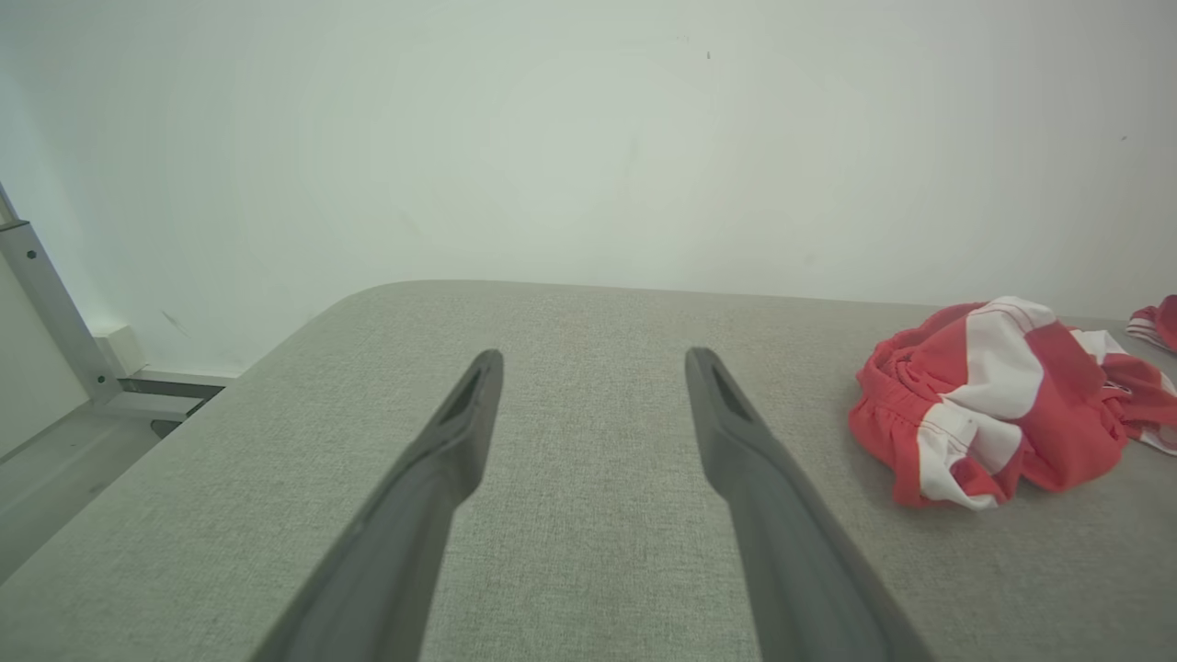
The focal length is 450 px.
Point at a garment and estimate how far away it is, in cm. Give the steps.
Location: (1007, 396)
Endpoints: (988, 303), (1030, 480)
Span in the image = √((1030 - 988)² + (480 - 303)²) = 182 px
Real span ≈ 10.1 cm
Depth = focal length · real span / span in the image = 450 · 10.1 / 182 = 25.0 cm
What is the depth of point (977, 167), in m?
0.57
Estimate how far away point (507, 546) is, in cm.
22.7
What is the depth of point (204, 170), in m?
0.63
